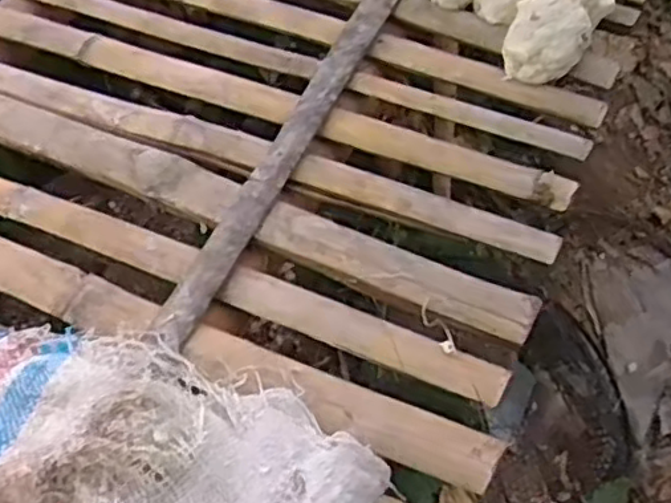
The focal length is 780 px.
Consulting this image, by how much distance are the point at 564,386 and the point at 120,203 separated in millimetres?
931

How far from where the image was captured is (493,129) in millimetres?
726

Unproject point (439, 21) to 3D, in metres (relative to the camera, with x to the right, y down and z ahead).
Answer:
(0.111, -0.245, 0.818)

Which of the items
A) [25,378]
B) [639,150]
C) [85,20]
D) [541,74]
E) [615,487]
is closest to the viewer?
[25,378]

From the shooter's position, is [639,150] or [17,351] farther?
[639,150]

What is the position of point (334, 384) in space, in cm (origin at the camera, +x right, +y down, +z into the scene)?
(0.0, 9.9, 59.1)

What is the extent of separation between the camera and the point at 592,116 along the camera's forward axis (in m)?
0.750

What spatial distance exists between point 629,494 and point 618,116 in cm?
82.2

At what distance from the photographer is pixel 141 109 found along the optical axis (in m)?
0.752

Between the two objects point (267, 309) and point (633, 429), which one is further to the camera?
point (633, 429)

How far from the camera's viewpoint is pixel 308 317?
634 millimetres

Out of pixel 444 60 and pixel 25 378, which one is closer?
pixel 25 378

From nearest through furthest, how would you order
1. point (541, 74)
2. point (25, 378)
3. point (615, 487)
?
point (25, 378) → point (541, 74) → point (615, 487)

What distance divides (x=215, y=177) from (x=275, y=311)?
0.476 feet

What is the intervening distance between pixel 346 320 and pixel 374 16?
34.7cm

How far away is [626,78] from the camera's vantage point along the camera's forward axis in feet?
5.705

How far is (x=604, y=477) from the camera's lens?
4.322ft

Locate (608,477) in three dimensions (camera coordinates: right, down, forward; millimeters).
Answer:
(460, 380, 1319)

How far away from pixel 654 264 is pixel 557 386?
13.72 inches

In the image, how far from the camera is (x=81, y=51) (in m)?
0.791

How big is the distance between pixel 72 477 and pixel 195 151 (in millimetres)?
311

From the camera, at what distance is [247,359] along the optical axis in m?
0.604

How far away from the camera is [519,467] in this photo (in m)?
1.323
